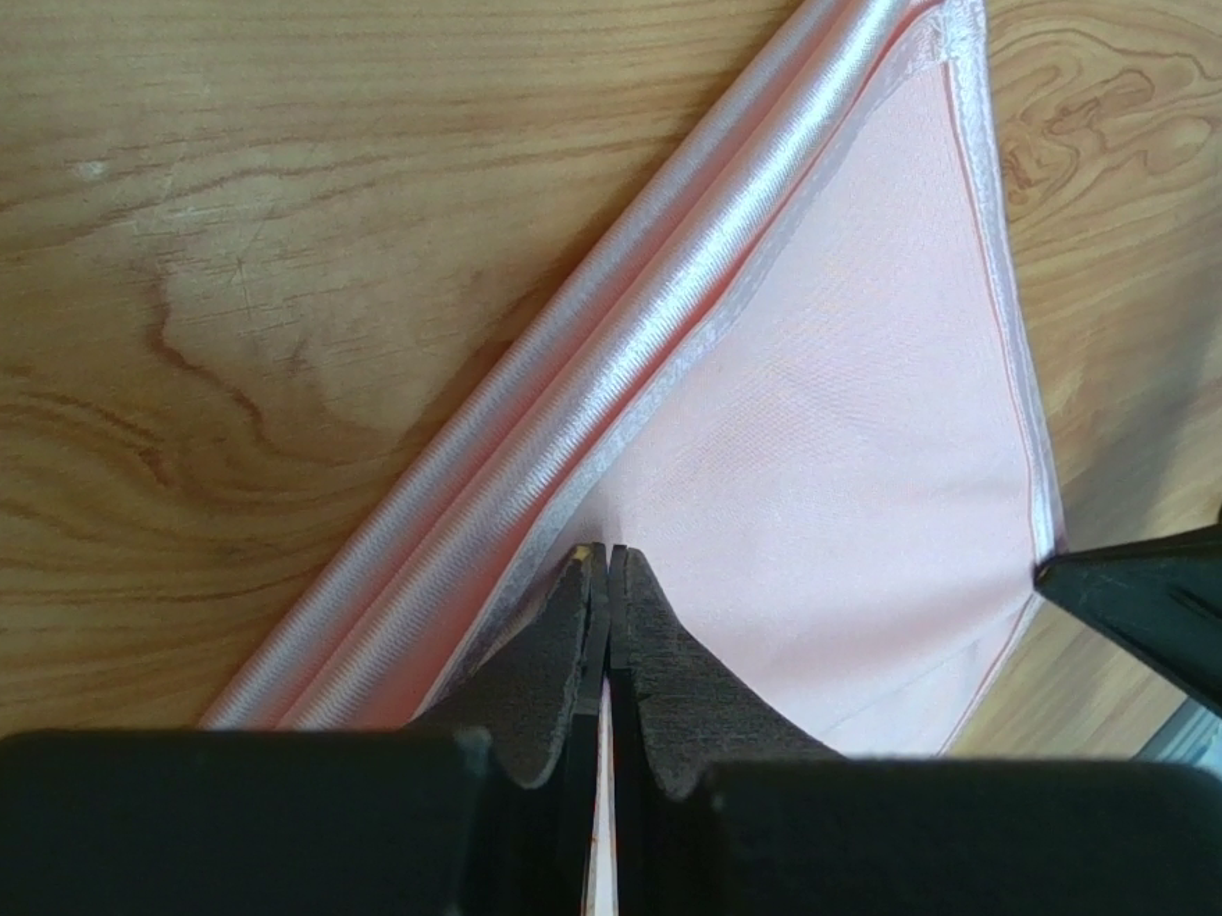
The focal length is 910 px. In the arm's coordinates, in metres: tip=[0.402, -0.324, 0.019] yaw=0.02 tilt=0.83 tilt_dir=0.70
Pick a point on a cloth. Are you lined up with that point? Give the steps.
Cloth: pixel (756, 412)
Going straight down, the gripper lands at: (584, 554)
Gap right in the picture ≈ 0.039 m
Gap up in the picture ≈ 0.018 m
Picture right, in the arm's axes = (cos(yaw), sin(yaw)) = (cos(0.02), sin(0.02)) = (1.000, 0.020)
Picture up, in the arm's axes = (-sin(yaw), cos(yaw)) = (-0.020, 1.000)
Move = gap right × picture right + gap up × picture up = 0.039 × (1.000, 0.020) + 0.018 × (-0.020, 1.000) = (0.039, 0.019) m
Target = tip + move = (0.402, -0.324) + (0.039, 0.019) = (0.441, -0.305) m
Length of the move = √(0.039² + 0.019²) = 0.043 m
Lined up (within 0.02 m)? 0.043 ≥ 0.02, so no
